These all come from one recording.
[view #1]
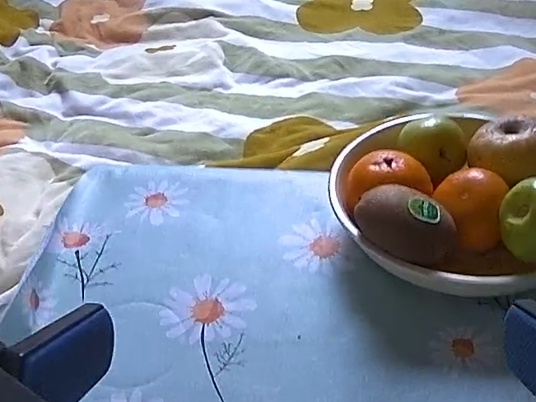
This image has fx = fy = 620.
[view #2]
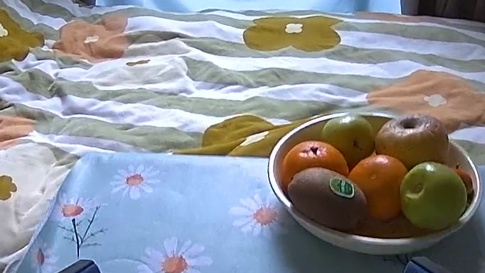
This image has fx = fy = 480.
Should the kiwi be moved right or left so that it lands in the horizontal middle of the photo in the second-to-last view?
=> Left.
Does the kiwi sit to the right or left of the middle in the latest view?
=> Right.
